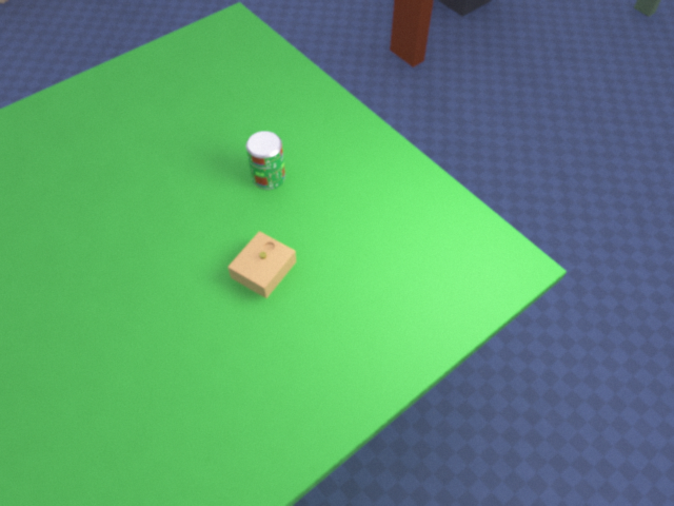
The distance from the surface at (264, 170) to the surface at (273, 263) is 216 millimeters.
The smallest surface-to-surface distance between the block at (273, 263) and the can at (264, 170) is 136 millimeters.
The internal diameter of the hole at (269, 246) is 21 millimeters.
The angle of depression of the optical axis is 56°.
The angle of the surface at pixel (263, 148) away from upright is 90°.
